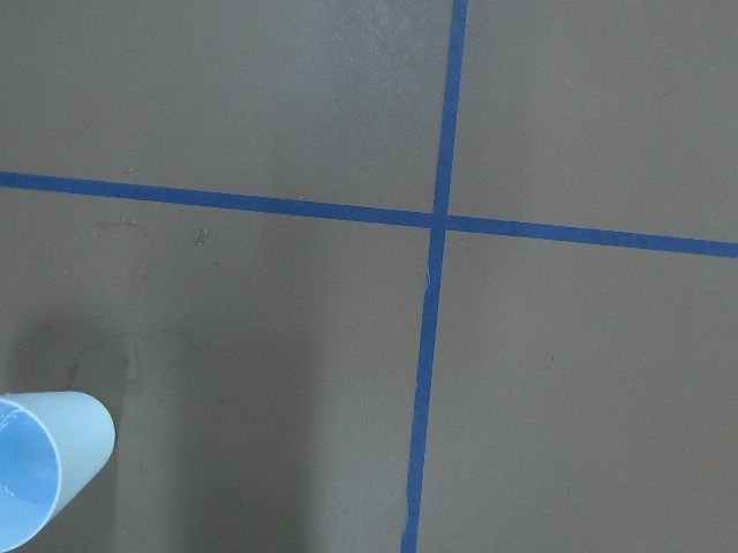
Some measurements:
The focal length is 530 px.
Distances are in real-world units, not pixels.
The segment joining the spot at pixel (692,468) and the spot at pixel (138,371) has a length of 0.366 metres.
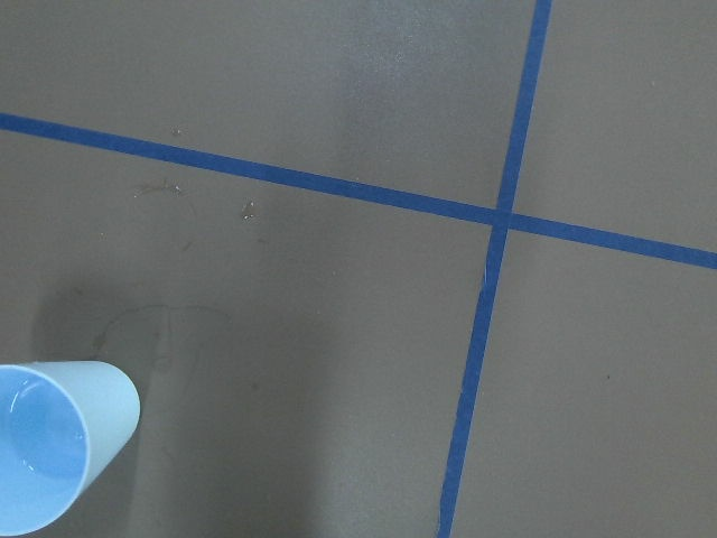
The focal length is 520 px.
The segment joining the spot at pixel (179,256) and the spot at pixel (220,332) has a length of 0.053 metres.
